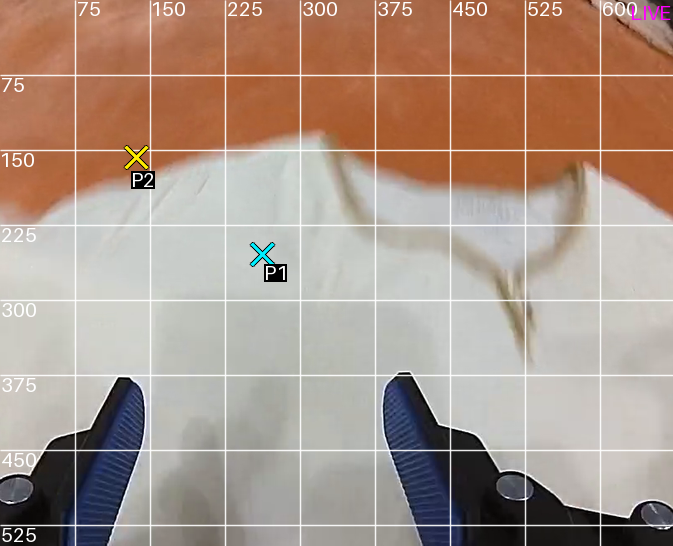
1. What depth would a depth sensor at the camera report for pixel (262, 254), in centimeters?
In this image, the depth of pixel (262, 254) is roughly 21.1cm.
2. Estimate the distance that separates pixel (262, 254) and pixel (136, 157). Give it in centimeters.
distance from pixel (262, 254) to pixel (136, 157) is roughly 10.9cm
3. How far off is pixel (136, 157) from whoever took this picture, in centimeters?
Pixel (136, 157) sits 26.2cm from the camera.
